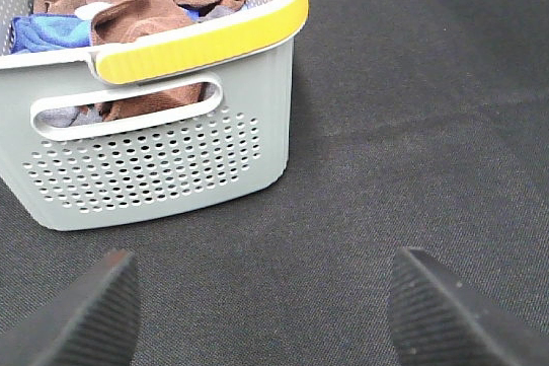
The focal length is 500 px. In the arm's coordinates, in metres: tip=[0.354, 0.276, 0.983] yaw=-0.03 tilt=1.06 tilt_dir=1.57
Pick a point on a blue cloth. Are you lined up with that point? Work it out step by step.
Blue cloth: pixel (47, 29)
Spot straight below the gripper: below the picture
Offset right in the picture ≈ -0.212 m
Offset up in the picture ≈ 0.353 m
Picture right, in the arm's axes = (cos(yaw), sin(yaw)) = (cos(-0.03), sin(-0.03)) = (1.000, -0.030)
Picture up, in the arm's axes = (-sin(yaw), cos(yaw)) = (0.030, 1.000)
Move = offset right * picture right + offset up * picture up = -0.212 * (1.000, -0.030) + 0.353 * (0.030, 1.000) = (-0.201, 0.359) m
New position = tip + move = (0.354, 0.276) + (-0.201, 0.359) = (0.153, 0.635) m
Distance to move = sqrt((-0.201)^2 + 0.359^2) = 0.411 m
Lined up (within 0.02 m)? 0.411 >= 0.02, so no
